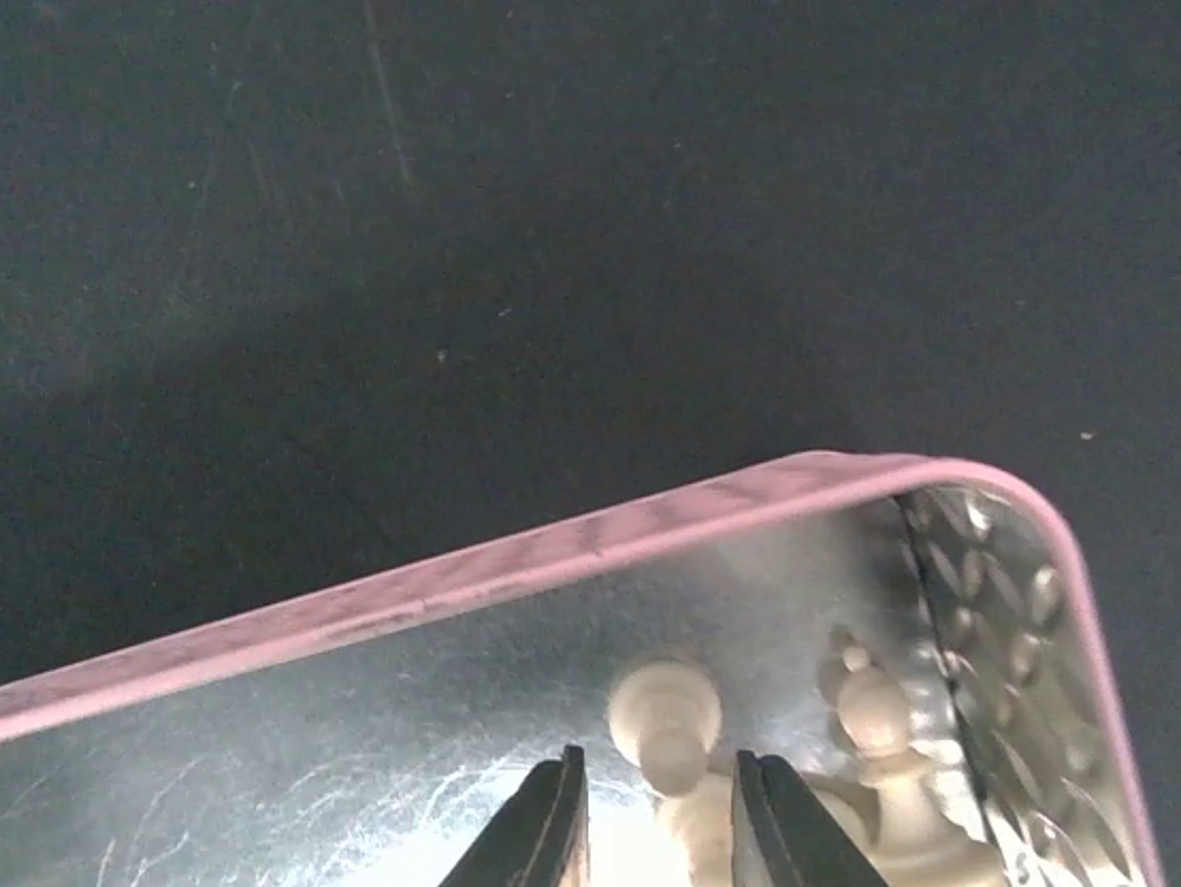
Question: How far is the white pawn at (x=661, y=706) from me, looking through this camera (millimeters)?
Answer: Close to 119 mm.

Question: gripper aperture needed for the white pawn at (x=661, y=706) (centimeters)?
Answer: Around 1.7 cm, I'd say.

